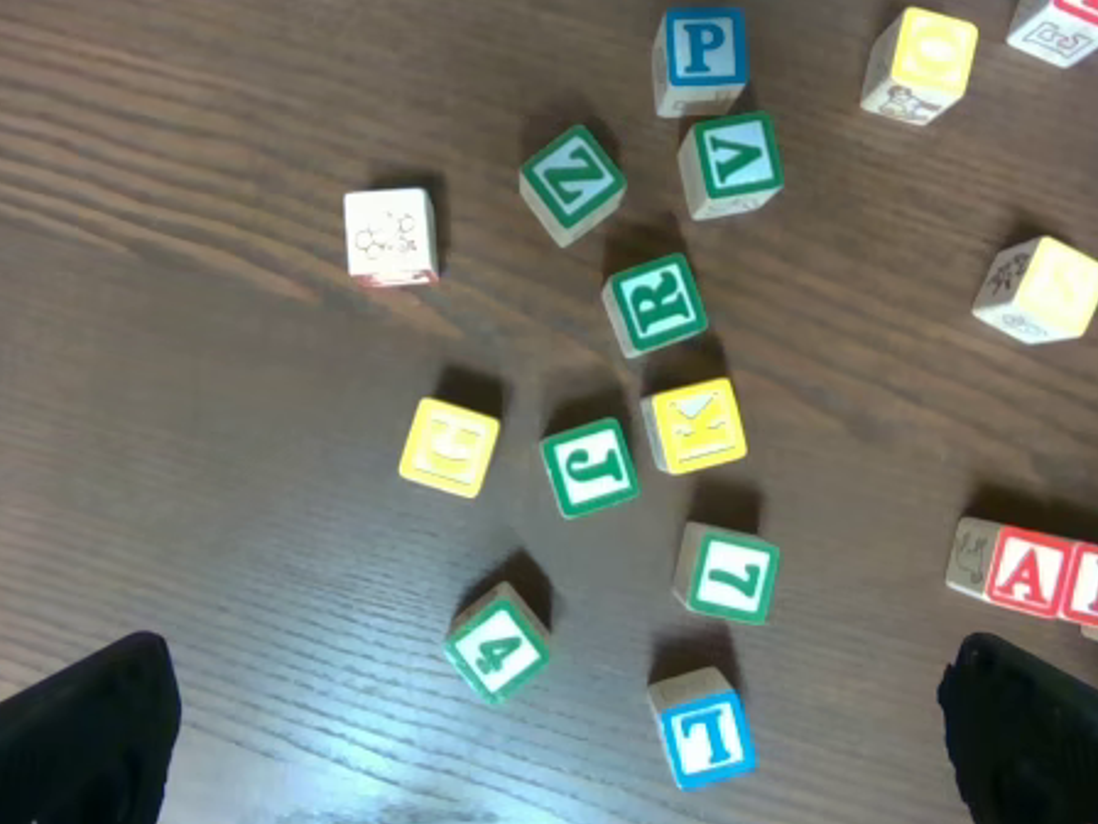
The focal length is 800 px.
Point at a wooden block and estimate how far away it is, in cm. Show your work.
Location: (496, 636)
Opposite edges: (460, 674), (533, 616)
Apparent size = √((533 - 460)² + (674 - 616)²) = 93 px
True size ≈ 3.3 cm
Depth = focal length × true size / apparent size = 800 × 3.3 / 93 = 28.4 cm
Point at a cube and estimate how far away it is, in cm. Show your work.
Location: (699, 709)
Opposite edges: (664, 740), (746, 714)
Apparent size = √((746 - 664)² + (740 - 714)²) = 86 px
True size ≈ 3.1 cm
Depth = focal length × true size / apparent size = 800 × 3.1 / 86 = 28.8 cm
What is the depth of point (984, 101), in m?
0.331
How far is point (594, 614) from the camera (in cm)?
31.9
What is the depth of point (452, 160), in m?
0.323
